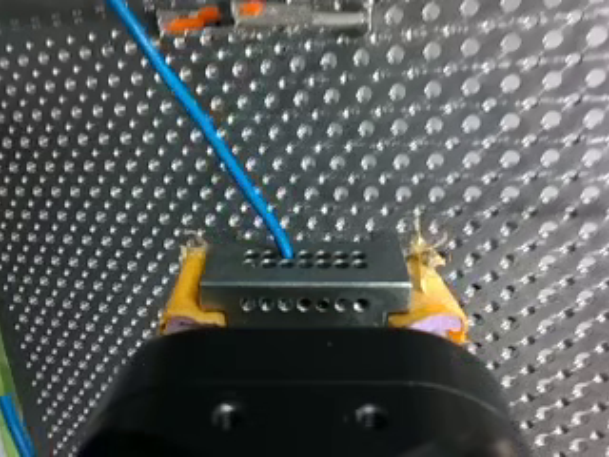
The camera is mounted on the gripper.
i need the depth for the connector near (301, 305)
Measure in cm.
It's 11.5 cm away.
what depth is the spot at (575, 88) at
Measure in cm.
29.1 cm from the camera.
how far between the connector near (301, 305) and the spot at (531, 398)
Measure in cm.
Estimated: 29.1 cm.
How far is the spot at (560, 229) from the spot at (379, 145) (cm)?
Around 11.1 cm, point to point.
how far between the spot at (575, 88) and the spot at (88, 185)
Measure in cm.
They're about 34.1 cm apart.
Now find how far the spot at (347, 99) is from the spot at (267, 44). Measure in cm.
They're about 6.0 cm apart.
